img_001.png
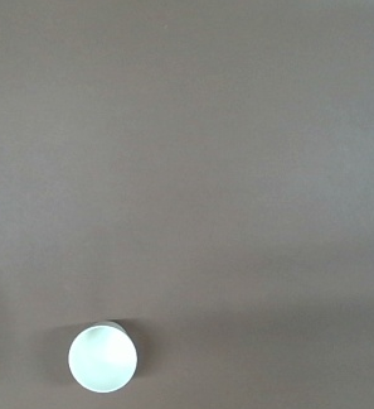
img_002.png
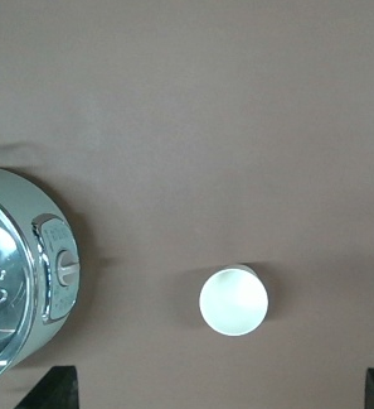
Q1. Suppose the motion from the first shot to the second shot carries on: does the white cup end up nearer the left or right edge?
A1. Right.

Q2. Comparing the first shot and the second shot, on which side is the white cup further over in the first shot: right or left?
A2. Left.

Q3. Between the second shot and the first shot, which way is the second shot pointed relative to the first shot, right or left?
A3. Left.

